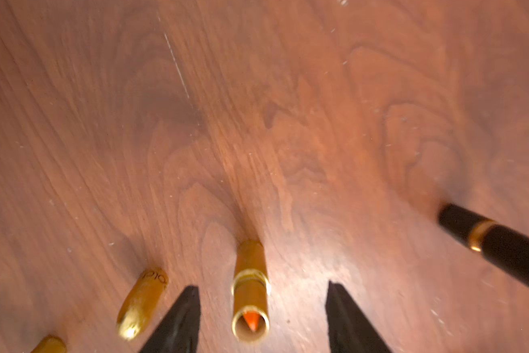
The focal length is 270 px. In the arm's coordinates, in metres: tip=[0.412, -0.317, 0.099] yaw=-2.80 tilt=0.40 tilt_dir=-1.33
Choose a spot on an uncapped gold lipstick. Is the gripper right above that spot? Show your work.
Uncapped gold lipstick: pixel (250, 293)
Where the gripper would land: (261, 214)
Gap right in the picture ≈ -0.006 m
Gap up in the picture ≈ -0.020 m
Picture right, in the arm's axes = (cos(yaw), sin(yaw)) = (cos(-2.80), sin(-2.80)) = (-0.942, -0.335)
Picture up, in the arm's axes = (-sin(yaw), cos(yaw)) = (0.335, -0.942)
Move = gap right × picture right + gap up × picture up = -0.006 × (-0.942, -0.335) + (-0.020) × (0.335, -0.942) = (-0.001, 0.021) m
Target = tip + move = (0.412, -0.317) + (-0.001, 0.021) = (0.411, -0.296) m
Distance to move = √((-0.001)² + 0.021²) = 0.021 m
Lined up (within 0.02 m)? 0.021 ≥ 0.02, so no
